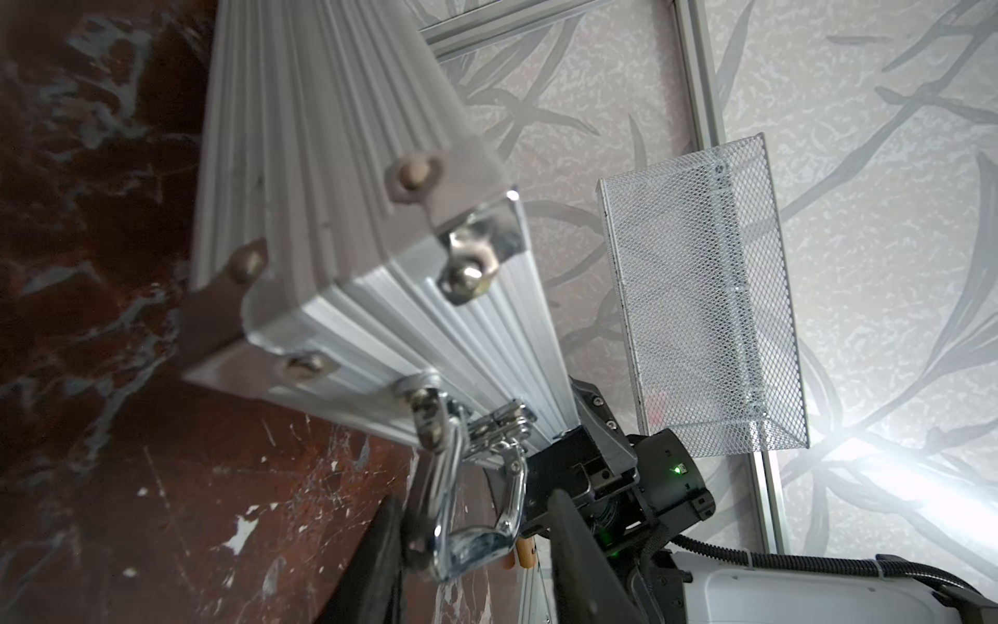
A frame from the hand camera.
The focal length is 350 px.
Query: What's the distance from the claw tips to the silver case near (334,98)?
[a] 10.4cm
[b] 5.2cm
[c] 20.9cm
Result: [a] 10.4cm
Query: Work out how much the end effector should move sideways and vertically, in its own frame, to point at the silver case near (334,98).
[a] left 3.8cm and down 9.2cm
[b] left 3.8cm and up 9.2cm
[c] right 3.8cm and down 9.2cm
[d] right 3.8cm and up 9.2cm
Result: [b] left 3.8cm and up 9.2cm
